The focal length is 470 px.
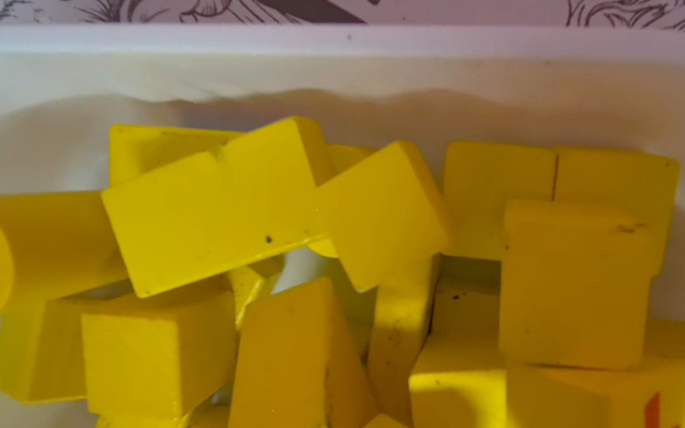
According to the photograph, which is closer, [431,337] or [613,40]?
[613,40]

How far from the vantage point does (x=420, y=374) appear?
0.387 ft

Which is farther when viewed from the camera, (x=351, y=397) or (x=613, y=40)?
(x=351, y=397)

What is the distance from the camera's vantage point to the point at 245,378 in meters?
0.133

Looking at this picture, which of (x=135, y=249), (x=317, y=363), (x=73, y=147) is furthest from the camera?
(x=73, y=147)

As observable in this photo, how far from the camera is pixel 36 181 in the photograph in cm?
18.2

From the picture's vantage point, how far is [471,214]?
0.408 feet

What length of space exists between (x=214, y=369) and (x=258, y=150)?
0.069 meters

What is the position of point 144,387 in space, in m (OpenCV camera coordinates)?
(-0.053, 0.046, 0.144)

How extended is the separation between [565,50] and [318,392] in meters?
0.090

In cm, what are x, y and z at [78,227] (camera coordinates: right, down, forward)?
(-7.3, 0.4, 15.3)

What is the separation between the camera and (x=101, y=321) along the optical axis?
147 millimetres

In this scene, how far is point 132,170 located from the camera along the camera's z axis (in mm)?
159

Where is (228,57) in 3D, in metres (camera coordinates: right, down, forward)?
(-0.023, -0.031, 0.109)

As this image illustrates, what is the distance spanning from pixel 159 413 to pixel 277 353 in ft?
0.129

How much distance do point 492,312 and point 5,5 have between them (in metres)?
0.206

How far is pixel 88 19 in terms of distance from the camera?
196 mm

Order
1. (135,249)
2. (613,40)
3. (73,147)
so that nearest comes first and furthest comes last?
(613,40)
(135,249)
(73,147)

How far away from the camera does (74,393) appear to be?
0.552 feet

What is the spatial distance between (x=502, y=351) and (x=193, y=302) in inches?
3.72

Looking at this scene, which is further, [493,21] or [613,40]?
[493,21]

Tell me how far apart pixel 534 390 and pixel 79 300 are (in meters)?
0.144

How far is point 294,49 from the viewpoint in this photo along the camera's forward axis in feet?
0.331
